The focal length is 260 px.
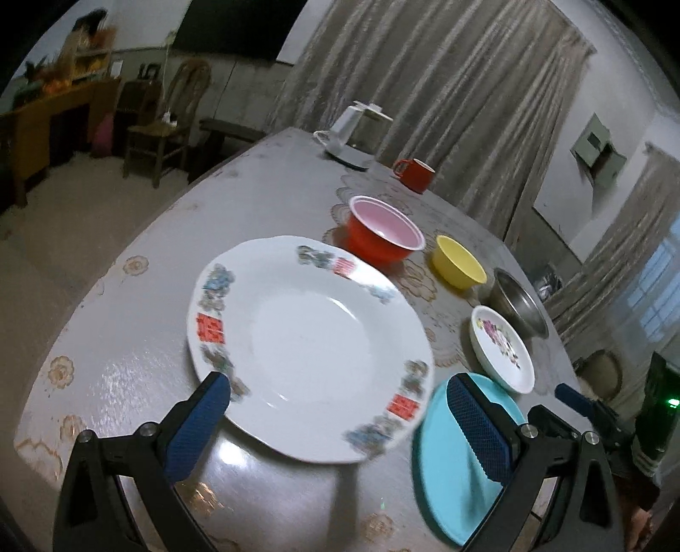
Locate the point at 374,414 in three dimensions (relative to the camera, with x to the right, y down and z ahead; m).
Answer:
(0.026, 0.085, 0.174)

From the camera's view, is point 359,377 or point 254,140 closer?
point 359,377

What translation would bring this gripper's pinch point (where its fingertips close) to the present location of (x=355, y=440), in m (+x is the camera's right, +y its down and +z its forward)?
(0.011, 0.056, 0.016)

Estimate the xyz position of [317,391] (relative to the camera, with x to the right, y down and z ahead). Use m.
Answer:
(-0.016, 0.074, 0.195)

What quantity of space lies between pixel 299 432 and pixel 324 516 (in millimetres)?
69

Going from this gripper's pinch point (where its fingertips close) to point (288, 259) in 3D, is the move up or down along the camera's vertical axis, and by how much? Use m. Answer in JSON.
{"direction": "up", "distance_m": 0.069}

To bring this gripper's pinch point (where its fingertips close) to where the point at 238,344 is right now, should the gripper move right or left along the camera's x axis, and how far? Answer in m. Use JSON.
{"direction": "left", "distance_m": 0.070}

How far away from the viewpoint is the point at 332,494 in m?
0.14

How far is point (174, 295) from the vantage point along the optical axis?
19.1 cm

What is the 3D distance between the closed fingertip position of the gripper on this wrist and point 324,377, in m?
0.08

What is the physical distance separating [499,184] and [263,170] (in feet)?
6.20

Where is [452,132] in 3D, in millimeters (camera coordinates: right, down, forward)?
(838, -1204, 1509)

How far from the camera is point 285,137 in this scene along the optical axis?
1.985 feet

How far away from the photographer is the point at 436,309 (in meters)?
0.35

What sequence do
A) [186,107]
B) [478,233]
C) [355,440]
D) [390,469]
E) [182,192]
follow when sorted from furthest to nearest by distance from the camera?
[186,107] → [478,233] → [182,192] → [390,469] → [355,440]

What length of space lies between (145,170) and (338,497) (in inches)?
94.42

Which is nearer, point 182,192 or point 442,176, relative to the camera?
point 182,192

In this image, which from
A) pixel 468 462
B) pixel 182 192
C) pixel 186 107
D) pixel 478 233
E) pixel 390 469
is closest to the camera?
pixel 390 469

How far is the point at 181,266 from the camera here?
212mm

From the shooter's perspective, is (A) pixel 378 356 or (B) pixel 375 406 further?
(A) pixel 378 356

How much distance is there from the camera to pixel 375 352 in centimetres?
23.6

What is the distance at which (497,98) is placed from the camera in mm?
1220

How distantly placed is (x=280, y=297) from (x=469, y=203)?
2.00 meters

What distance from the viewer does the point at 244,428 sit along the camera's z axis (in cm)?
12.0

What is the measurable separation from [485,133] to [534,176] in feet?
1.63

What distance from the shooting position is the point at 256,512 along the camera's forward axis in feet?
0.38

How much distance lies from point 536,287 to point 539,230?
61.9 cm
